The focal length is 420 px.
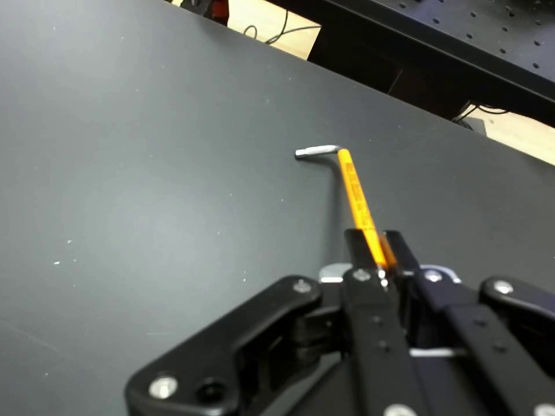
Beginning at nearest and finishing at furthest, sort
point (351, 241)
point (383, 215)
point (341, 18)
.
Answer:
point (351, 241) → point (383, 215) → point (341, 18)

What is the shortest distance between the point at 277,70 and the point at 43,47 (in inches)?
6.21

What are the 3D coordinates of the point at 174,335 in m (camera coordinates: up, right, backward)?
(-0.067, -0.053, -0.223)

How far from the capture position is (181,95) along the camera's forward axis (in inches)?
11.56

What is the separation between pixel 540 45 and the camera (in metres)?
0.35

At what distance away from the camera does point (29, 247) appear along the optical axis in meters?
0.23

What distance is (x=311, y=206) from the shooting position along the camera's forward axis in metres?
0.27

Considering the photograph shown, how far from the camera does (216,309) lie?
0.23 meters

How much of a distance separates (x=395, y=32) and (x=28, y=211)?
0.964 feet

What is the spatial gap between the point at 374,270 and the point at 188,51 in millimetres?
244

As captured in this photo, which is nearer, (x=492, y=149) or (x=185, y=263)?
(x=185, y=263)

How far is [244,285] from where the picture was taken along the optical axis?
0.24 metres

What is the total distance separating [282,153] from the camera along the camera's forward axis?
0.944 feet

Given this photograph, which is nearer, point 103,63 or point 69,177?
point 69,177

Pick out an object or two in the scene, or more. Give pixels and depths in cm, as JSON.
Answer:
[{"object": "black perforated platform", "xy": [482, 23], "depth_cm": 35.0}, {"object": "black table", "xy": [187, 231], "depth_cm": 25.0}]

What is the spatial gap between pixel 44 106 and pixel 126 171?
0.222ft

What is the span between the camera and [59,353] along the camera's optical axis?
211 millimetres

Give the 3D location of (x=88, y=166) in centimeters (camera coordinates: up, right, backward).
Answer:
(2.5, -11.2, -25.8)
